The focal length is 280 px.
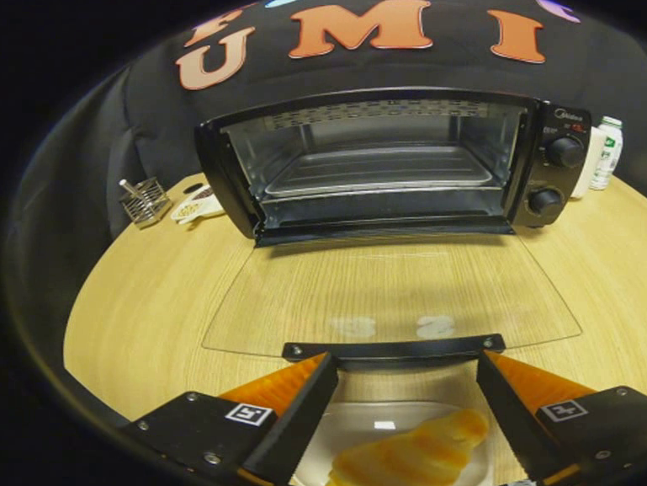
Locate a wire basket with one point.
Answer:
(145, 201)

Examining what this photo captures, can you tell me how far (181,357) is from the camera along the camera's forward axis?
9.39 inches

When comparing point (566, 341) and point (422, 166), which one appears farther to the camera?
point (422, 166)

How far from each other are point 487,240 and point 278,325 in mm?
249

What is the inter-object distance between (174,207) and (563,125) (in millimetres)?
725

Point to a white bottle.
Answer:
(605, 152)

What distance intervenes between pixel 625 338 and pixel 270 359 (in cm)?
34.4

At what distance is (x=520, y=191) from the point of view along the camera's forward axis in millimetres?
221

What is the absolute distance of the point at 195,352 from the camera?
0.791 feet

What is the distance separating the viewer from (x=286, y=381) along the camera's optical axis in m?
0.121

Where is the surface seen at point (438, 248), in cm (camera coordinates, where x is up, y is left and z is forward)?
(-0.5, -12.5, 28.2)

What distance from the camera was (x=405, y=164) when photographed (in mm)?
326

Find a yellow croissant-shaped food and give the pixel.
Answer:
(407, 461)

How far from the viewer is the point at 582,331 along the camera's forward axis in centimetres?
15.2

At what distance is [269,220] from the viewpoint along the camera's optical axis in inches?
13.01

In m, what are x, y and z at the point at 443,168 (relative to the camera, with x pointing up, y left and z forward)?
(0.107, -0.138, 0.298)

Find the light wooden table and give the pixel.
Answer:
[643,287]

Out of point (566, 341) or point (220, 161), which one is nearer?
point (566, 341)

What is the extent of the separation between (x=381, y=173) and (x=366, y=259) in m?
0.120

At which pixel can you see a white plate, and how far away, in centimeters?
[357, 431], 14.3 centimeters

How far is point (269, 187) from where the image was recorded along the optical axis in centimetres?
32.6

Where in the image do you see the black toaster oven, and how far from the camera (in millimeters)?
(382, 166), 333 millimeters
